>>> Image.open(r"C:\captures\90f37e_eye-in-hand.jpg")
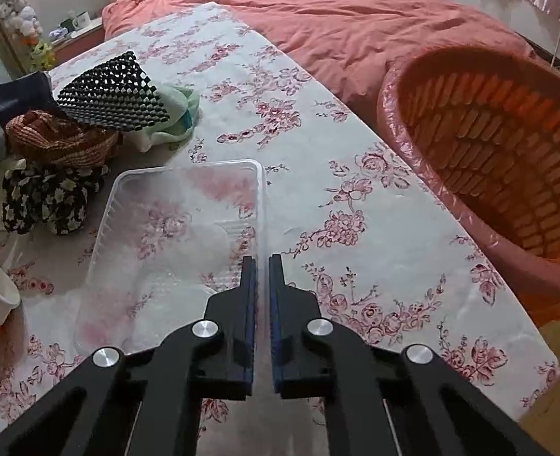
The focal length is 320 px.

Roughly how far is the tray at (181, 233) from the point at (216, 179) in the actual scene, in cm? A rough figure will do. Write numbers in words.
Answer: Four centimetres.
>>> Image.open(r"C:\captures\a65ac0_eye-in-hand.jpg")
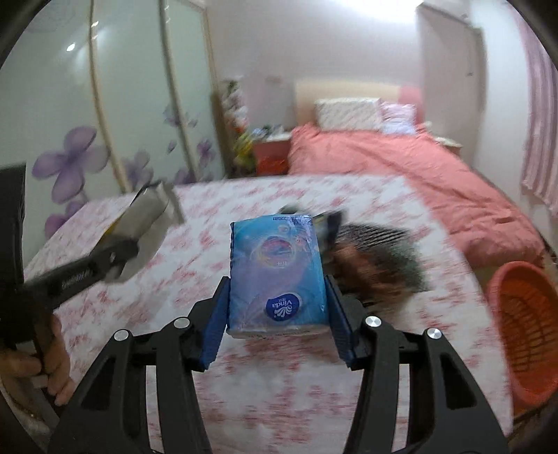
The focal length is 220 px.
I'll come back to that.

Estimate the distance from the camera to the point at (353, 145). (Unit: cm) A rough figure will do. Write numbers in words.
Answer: One hundred fifty-eight centimetres.
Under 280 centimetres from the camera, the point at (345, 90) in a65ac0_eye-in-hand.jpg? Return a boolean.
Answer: True
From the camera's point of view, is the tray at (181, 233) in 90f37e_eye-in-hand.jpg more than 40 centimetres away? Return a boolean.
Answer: False
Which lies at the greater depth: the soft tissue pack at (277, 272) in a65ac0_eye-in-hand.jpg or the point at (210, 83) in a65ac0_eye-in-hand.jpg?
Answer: The point at (210, 83) in a65ac0_eye-in-hand.jpg.
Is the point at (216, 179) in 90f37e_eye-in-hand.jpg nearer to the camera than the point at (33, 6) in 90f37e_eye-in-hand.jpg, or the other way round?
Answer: The point at (216, 179) in 90f37e_eye-in-hand.jpg.
